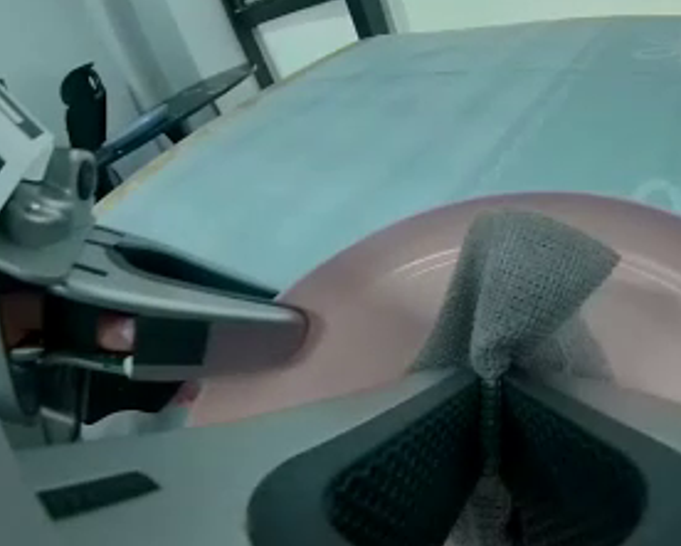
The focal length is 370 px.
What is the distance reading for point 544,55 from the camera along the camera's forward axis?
0.360 meters

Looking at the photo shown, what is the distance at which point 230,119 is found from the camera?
662 millimetres

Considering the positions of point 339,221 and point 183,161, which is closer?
point 339,221

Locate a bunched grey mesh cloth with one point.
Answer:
(516, 273)

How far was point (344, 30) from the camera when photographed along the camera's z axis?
1281 millimetres

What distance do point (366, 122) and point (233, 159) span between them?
18.9 centimetres

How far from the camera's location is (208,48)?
1712 mm

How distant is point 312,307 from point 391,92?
35.8 cm

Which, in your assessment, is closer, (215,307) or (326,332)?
(215,307)

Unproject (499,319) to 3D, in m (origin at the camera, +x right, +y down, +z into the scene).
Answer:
(0.043, 0.015, 0.100)

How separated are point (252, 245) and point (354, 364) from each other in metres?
0.166

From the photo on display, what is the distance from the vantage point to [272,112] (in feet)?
1.917

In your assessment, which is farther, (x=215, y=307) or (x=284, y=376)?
(x=284, y=376)

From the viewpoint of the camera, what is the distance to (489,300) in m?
0.102

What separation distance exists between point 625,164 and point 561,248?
0.169 m

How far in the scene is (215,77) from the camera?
1625 millimetres

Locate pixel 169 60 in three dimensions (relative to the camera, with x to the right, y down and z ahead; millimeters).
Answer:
(-1042, -1100, 1962)

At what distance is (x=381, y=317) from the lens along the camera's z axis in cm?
20.1
